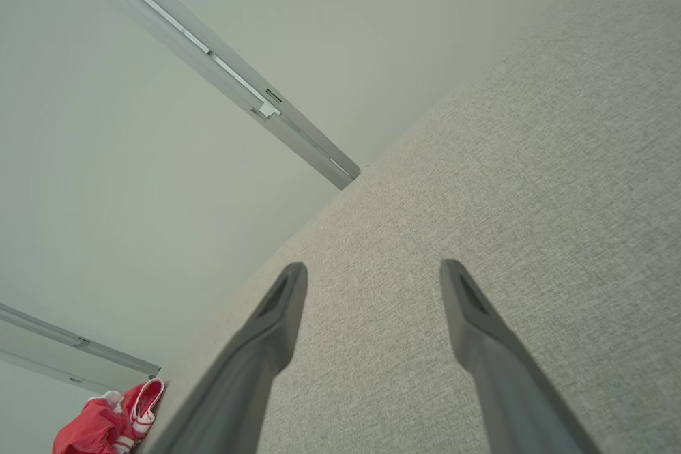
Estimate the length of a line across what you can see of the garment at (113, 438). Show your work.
Actual size ≈ 9.4 cm
Opposite edges: (72, 420), (136, 449)
Apparent size = √((136 − 72)² + (449 − 420)²) = 70 px
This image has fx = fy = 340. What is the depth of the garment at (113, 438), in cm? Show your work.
Depth = focal length × actual size ÷ apparent size = 340 × 9.4 ÷ 70 = 45.7 cm
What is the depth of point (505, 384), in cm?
6.9
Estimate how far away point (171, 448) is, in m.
0.06
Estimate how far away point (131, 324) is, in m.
1.06
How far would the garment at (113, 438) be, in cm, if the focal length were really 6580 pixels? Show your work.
Depth = focal length × actual size ÷ apparent size = 6580 × 9.4 ÷ 70 = 883.6 cm
